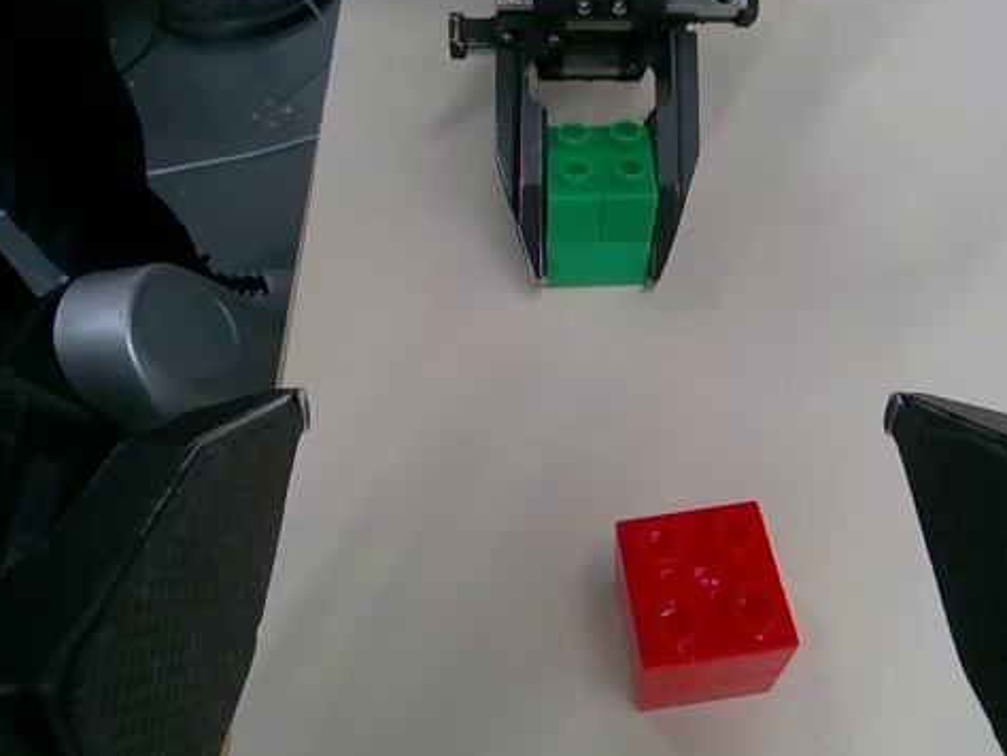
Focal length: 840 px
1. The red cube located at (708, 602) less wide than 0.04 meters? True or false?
true
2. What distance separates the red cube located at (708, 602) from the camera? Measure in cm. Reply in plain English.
Measured from the camera, the red cube located at (708, 602) is 15.6 centimeters away.
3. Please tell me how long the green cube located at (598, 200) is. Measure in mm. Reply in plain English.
Physically, the green cube located at (598, 200) is about 46 millimeters in length.
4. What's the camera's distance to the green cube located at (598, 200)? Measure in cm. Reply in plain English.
The distance between the lens and the green cube located at (598, 200) is 22.1 centimeters.
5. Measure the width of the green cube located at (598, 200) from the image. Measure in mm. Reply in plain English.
Width-wise, the green cube located at (598, 200) comes in at 29 millimeters.
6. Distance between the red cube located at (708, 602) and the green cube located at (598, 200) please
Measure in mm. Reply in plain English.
The red cube located at (708, 602) and the green cube located at (598, 200) sit about 109 millimeters from each other.
